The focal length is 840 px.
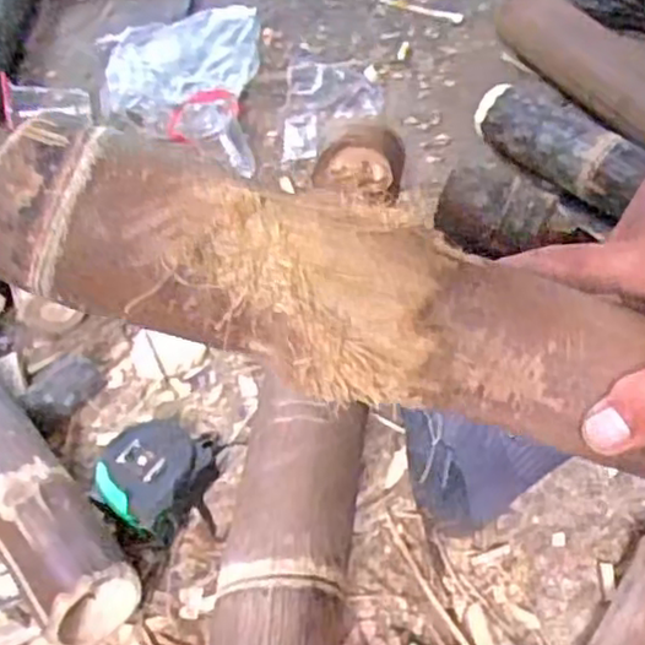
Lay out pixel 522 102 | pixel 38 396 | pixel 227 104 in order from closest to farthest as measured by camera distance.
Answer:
pixel 38 396 < pixel 522 102 < pixel 227 104

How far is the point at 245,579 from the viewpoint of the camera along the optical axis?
500 millimetres

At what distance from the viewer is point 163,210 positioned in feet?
1.01

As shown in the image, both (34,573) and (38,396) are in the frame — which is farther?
(38,396)

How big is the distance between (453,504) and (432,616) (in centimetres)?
7.9

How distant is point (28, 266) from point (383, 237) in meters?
0.13

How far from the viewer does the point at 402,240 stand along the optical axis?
32.4 cm

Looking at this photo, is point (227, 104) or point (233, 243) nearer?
point (233, 243)

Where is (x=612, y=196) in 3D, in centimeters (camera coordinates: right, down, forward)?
(26.2, -11.4, 74.2)

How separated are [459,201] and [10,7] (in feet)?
1.91

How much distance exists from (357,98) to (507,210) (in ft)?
0.87

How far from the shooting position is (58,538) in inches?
21.34

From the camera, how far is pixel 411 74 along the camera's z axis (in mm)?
940

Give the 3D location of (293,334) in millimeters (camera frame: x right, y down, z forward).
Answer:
(-10, 4, 316)

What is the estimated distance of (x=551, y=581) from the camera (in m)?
0.59

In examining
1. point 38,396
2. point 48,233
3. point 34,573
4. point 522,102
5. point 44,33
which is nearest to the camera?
point 48,233

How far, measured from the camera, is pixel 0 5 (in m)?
0.97

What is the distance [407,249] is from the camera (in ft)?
1.06

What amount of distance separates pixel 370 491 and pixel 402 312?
0.35 metres

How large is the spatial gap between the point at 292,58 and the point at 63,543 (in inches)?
24.46

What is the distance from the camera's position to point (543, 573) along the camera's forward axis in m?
0.60

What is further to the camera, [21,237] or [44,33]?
[44,33]

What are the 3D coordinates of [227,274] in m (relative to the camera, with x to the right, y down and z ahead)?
(-0.034, -0.018, 0.309)
